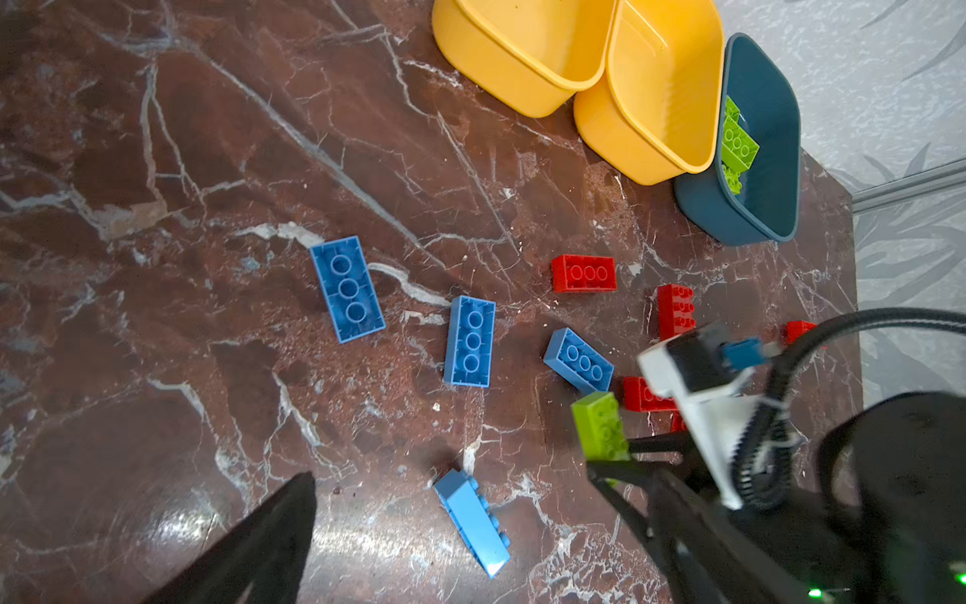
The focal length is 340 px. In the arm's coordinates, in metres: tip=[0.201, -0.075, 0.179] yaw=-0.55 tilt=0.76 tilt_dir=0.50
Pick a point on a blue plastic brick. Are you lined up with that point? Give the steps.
Blue plastic brick: at (340, 267)
Where the gripper would land if it went straight down: (375, 415)
Offset right in the picture ≈ -0.031 m
Offset up in the picture ≈ 0.097 m
Picture right, in the arm's axes = (cos(yaw), sin(yaw)) = (cos(-0.55), sin(-0.55)) = (0.853, -0.523)
Picture up, in the arm's axes = (-sin(yaw), cos(yaw)) = (0.523, 0.853)
Move = offset right × picture right + offset up × picture up = -0.031 × (0.853, -0.523) + 0.097 × (0.523, 0.853) = (0.024, 0.099) m
Goal = tip + move = (0.201, -0.075) + (0.024, 0.099) = (0.225, 0.024) m
Length of the move = √(0.024² + 0.099²) = 0.102 m
Lined up (within 0.02 m)? 0.102 ≥ 0.02, so no
